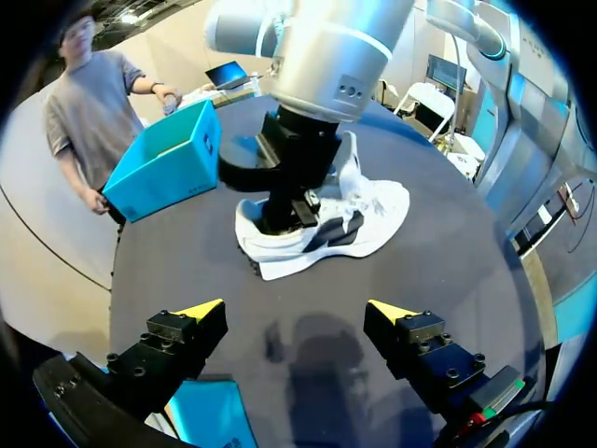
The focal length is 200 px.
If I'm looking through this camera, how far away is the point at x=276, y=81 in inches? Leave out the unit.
5
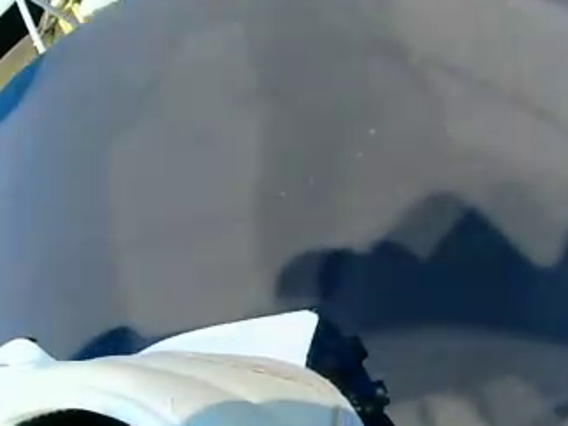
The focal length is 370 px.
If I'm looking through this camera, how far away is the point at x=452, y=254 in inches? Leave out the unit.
9
